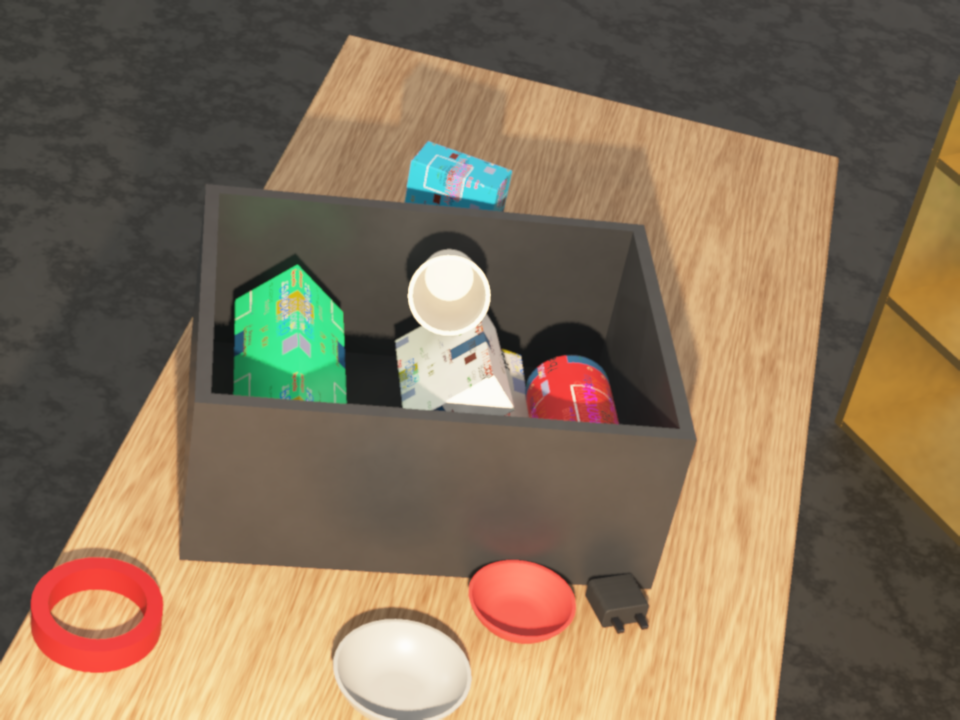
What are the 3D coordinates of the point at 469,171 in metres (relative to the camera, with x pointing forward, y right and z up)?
(1.848, -0.010, 0.175)

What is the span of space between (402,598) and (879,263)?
1.92 meters

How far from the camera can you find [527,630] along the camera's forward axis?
1.63 m

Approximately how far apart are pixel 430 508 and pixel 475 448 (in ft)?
0.24

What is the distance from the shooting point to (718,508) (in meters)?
1.80

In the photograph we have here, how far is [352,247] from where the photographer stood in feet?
5.92

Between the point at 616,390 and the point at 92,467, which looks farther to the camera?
the point at 92,467

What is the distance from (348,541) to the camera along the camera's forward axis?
1637 millimetres

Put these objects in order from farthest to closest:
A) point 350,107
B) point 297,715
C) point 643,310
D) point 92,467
point 92,467
point 350,107
point 643,310
point 297,715

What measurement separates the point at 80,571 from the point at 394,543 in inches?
10.03

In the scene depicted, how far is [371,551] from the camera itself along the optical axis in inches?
64.82

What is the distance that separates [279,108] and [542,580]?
193.4 centimetres

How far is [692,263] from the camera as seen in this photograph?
209.8cm

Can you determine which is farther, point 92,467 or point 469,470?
point 92,467

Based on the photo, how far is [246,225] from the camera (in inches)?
70.10

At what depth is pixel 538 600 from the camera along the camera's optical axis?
1659mm

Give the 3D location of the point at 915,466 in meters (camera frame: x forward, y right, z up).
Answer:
(2.940, 0.642, -0.157)
